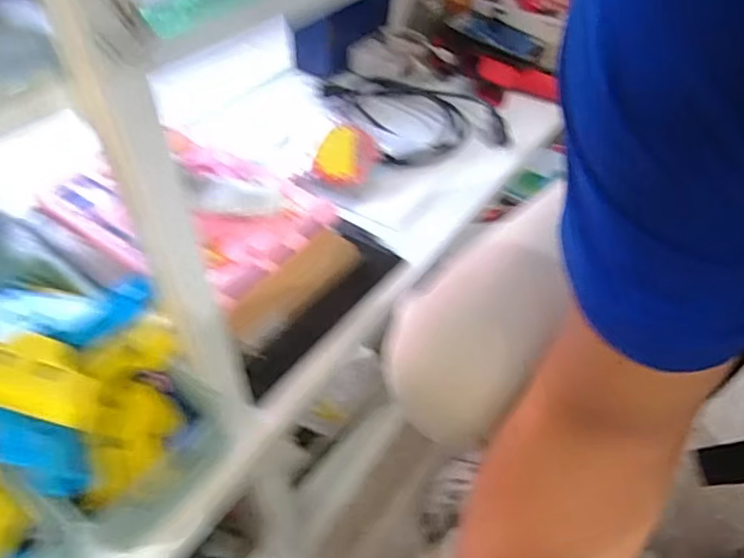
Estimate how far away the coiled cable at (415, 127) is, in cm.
78.0
